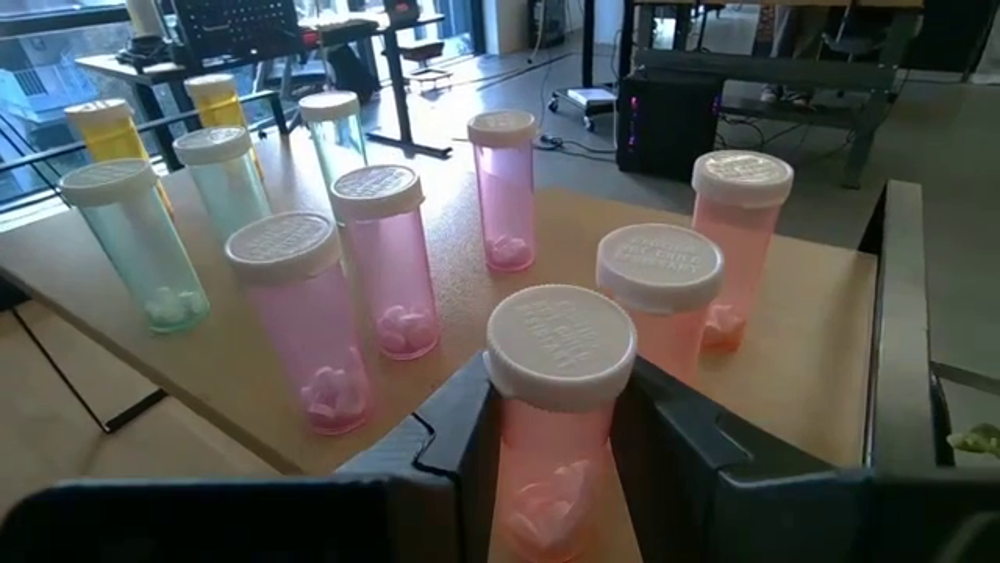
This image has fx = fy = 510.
> How far from the pink medicine bottle at (741, 180) is the white cap at (560, 330)?
(A) 7.8 cm (B) 15.5 cm (C) 11.0 cm
(A) 7.8 cm
> Compared to 5.4 cm, is the white cap at (560, 330) wider?
(A) Yes (B) No
(B) No
> How far away does the white cap at (560, 330) sit from the point where this was shot?
(A) 8.8 cm (B) 16.3 cm
(A) 8.8 cm
